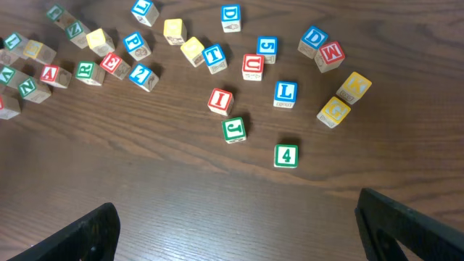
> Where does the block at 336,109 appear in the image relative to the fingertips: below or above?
In the image, the block at 336,109 is above the fingertips.
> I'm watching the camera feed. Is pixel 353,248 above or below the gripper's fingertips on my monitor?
In the image, pixel 353,248 is below the gripper's fingertips.
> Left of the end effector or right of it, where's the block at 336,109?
Right, as far as I can tell.
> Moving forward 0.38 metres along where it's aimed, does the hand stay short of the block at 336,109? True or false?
False
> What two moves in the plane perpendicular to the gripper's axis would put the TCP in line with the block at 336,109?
It's 0.147 metres right and 0.040 metres down.
